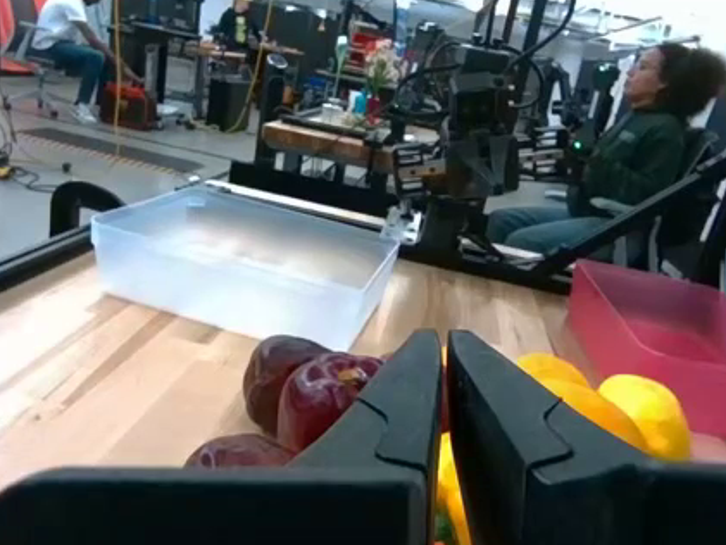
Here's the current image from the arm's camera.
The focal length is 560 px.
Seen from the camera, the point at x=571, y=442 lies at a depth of 63 millimetres.
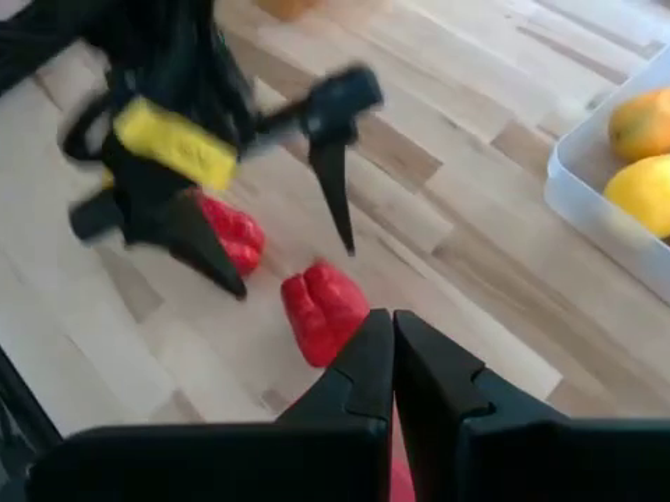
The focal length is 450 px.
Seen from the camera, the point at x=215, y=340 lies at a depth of 395 millimetres.
